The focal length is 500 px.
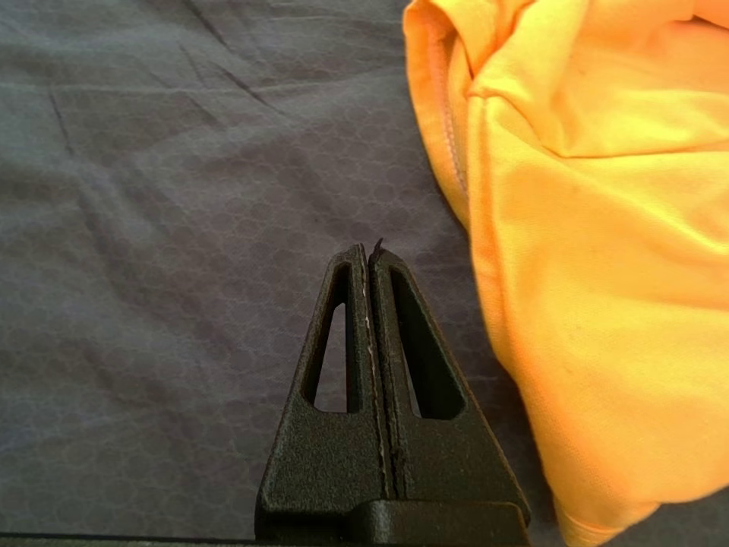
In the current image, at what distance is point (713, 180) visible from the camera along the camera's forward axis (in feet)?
0.470

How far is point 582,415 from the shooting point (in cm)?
11.6

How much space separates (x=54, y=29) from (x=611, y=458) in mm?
236

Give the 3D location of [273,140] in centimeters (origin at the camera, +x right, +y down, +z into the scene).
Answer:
(-3.2, -4.6, 17.0)

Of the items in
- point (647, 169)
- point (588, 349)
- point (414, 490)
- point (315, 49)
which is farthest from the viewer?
point (315, 49)

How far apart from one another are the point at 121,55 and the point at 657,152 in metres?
0.189

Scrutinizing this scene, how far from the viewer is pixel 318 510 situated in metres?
0.068

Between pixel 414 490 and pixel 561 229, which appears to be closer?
pixel 414 490

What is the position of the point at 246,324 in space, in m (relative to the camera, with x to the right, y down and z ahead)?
(-0.036, 0.015, 0.145)

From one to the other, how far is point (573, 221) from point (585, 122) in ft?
0.154

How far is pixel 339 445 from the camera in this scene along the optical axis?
0.077m

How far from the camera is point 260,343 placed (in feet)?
0.470

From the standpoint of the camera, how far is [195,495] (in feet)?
0.422

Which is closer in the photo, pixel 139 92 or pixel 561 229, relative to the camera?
pixel 561 229

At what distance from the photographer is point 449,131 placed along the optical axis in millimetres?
162

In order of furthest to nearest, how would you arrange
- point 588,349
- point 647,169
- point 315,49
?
point 315,49, point 647,169, point 588,349

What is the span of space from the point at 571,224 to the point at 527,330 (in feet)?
0.108

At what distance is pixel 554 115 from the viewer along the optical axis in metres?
0.157

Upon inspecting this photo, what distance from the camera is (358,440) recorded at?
3.09 inches

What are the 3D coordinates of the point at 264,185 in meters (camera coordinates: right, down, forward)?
(-0.034, -0.029, 0.163)

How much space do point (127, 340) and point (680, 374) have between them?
0.482ft

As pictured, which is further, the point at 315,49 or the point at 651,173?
the point at 315,49

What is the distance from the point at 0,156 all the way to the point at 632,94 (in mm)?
215
